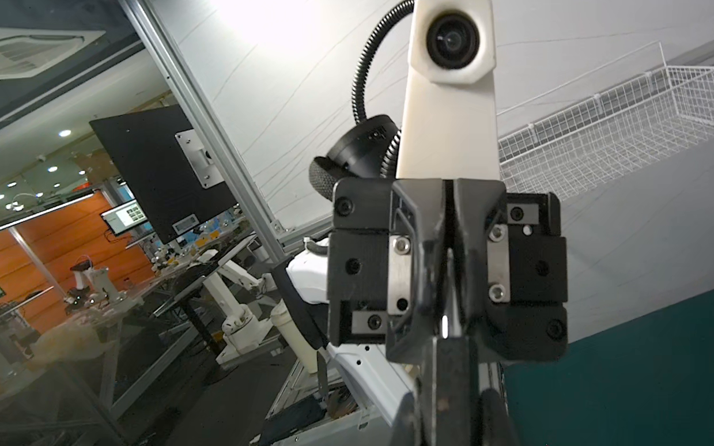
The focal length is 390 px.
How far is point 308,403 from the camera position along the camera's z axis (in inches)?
40.28

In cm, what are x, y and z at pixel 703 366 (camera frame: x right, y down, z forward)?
(53.0, 21.3, 51.0)

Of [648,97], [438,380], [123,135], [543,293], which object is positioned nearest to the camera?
[438,380]

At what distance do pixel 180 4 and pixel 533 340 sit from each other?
77.6 cm

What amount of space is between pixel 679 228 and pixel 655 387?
0.280m

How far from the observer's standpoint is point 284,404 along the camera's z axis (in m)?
1.090

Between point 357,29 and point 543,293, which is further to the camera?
point 357,29

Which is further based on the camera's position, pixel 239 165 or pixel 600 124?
pixel 239 165

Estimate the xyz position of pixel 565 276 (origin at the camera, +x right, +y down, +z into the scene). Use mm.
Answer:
(88, 22, 152)

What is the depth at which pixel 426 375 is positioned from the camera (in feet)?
0.267

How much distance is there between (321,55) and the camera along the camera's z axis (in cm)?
68.4

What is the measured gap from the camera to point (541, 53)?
1.912 ft

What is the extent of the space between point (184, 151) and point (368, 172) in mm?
718

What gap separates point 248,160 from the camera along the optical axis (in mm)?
787

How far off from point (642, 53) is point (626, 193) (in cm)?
23.1

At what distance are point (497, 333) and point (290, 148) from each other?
65.8 cm

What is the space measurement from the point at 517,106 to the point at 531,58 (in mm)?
78

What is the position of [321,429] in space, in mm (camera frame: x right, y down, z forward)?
(-62, 414, 918)

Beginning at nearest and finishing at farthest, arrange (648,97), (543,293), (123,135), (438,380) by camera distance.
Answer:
(438,380) < (543,293) < (648,97) < (123,135)

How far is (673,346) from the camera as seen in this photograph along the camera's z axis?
1.860 feet

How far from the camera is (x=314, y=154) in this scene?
74.9 cm

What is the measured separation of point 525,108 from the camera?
0.617 meters

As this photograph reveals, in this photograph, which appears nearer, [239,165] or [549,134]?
[549,134]
